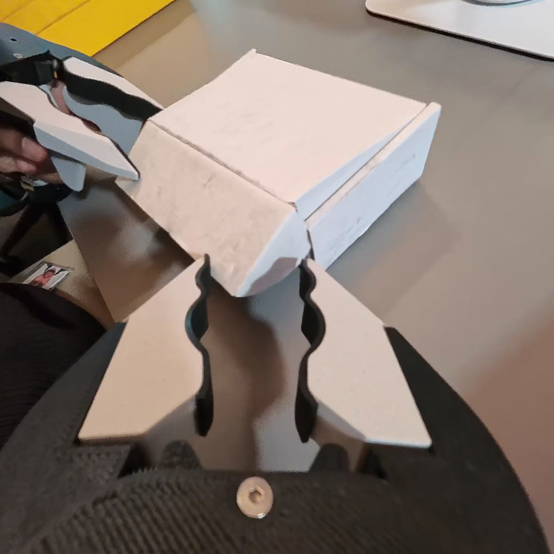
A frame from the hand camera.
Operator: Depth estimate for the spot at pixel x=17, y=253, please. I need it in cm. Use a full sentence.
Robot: Along the camera's viewing axis, the spot at pixel x=17, y=253 is 124.8 centimeters out.
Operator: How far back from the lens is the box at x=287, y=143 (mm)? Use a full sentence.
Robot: Measured from the camera, the box at x=287, y=143 is 168 millimeters away.
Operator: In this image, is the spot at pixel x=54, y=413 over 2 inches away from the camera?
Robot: Yes
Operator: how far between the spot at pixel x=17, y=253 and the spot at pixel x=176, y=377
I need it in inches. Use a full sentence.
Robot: The spot at pixel x=176, y=377 lies at a distance from the spot at pixel x=17, y=253 of about 63.6 inches.
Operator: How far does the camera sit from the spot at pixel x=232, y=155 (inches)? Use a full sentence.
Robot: The spot at pixel x=232, y=155 has a depth from the camera of 6.6 inches.
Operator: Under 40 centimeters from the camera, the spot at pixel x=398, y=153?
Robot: Yes
